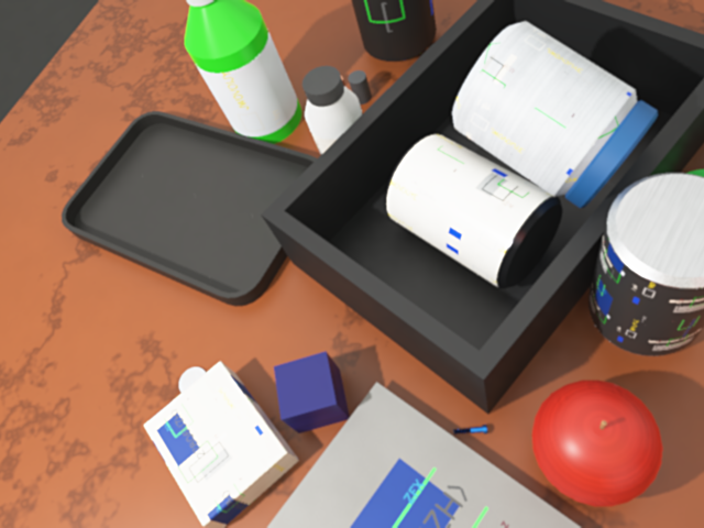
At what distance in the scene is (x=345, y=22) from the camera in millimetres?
634

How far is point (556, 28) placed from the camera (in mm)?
497

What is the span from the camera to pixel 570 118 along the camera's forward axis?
0.349m

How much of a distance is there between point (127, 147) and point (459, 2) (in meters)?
0.370

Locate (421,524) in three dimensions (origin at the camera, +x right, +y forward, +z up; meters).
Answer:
(0.043, 0.368, -0.161)

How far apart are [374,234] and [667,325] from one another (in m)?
0.228

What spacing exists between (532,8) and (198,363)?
40.3 centimetres

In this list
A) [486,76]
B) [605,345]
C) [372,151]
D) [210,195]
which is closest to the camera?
[486,76]

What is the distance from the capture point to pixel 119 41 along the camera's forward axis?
2.335ft

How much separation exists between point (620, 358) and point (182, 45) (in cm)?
56.2

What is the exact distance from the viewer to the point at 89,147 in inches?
24.84

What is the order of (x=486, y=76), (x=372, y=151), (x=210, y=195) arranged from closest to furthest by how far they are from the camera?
(x=486, y=76)
(x=372, y=151)
(x=210, y=195)

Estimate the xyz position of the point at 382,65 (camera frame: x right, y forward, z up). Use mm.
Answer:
(30, 590, 197)

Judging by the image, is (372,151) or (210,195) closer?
(372,151)

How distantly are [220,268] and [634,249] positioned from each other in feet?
1.073

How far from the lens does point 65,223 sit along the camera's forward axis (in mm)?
561

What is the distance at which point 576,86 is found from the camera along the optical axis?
1.149 ft

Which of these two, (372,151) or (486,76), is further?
(372,151)

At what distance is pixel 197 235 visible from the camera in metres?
0.535

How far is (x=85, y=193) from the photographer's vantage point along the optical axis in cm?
58.4

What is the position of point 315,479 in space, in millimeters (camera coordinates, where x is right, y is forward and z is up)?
(-24, 397, -143)

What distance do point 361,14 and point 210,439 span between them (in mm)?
390
